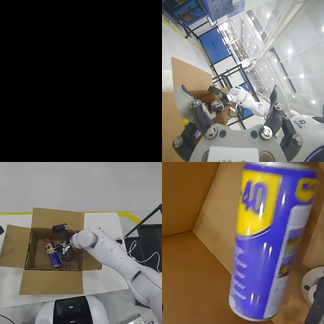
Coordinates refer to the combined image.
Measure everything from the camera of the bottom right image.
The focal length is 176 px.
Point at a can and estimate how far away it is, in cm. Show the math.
Pixel: (271, 228)
Opposite edges: (239, 200), (306, 222)
Apparent size = √((306 - 239)² + (222 - 200)²) = 71 px
Actual size ≈ 5.8 cm
Depth = focal length × actual size / apparent size = 176 × 5.8 / 71 = 14.4 cm
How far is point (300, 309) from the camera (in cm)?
22.7
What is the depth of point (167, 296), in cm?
21.1
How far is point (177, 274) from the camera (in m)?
0.24
